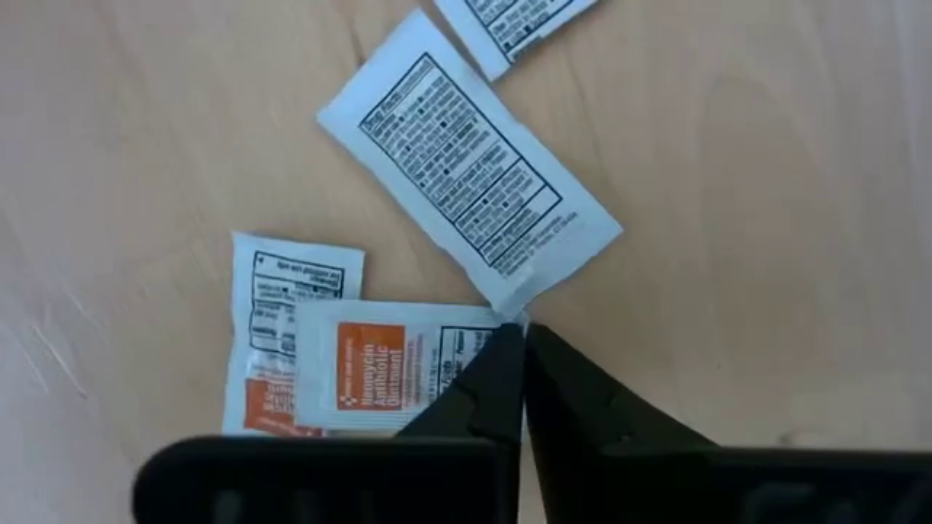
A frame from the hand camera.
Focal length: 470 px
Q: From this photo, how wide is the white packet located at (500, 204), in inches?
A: Roughly 1.2 inches.
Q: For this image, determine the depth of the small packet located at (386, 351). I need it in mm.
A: Roughly 111 millimetres.
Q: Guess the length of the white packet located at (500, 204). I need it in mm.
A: Roughly 63 millimetres.
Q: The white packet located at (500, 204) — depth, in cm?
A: Roughly 10.3 centimetres.
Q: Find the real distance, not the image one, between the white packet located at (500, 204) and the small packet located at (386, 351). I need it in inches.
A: Roughly 1.7 inches.
